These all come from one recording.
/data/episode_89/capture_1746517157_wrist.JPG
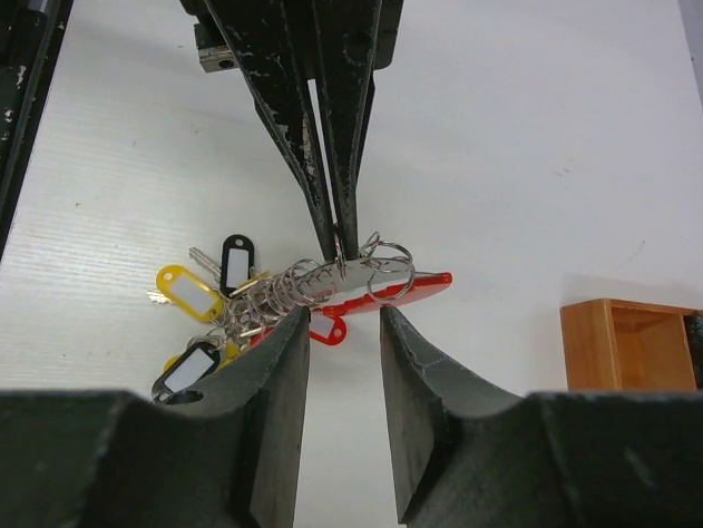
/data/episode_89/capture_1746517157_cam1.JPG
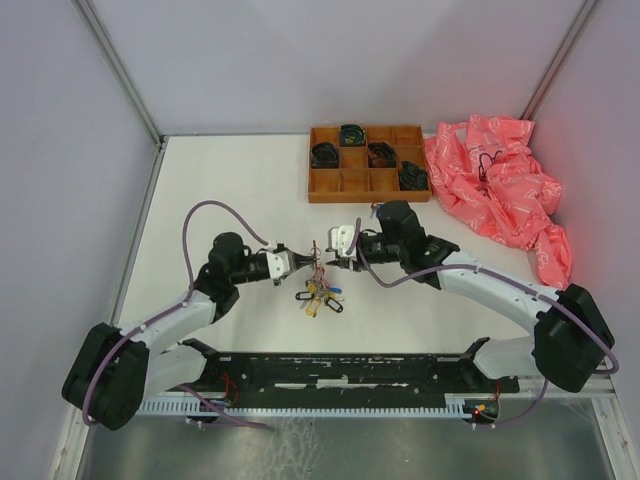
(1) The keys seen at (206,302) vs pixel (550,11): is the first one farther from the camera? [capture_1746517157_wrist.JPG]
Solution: Nope.
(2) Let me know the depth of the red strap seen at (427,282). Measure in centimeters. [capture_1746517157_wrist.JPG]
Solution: 20.7 centimeters from the camera.
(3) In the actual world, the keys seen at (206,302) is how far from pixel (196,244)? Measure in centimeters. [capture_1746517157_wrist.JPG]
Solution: It comes to 4.2 centimeters.
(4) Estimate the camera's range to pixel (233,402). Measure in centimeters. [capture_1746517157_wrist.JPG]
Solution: Roughly 6.9 centimeters from the viewpoint.
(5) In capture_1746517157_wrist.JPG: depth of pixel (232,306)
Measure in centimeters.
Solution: 27.0 centimeters from the camera.
